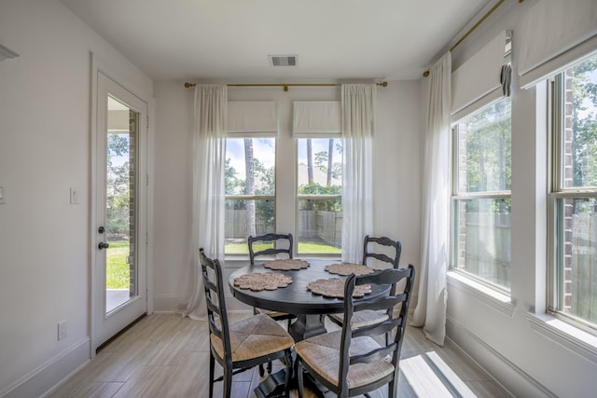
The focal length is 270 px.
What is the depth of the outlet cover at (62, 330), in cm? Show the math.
Edge pixels: (62, 321), (61, 340)
Physical span: about 14.1 cm
Apparent span = sqrt((62 - 61)^2 + (340 - 321)^2) = 19 px
Depth = focal length * physical span / apparent span = 270 * 14.1 / 19 = 200.4 cm
